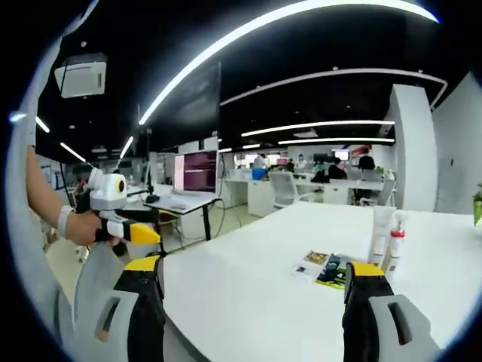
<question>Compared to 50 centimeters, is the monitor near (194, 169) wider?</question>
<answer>no</answer>
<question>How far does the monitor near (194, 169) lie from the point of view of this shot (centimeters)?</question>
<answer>about 82.1 centimeters</answer>
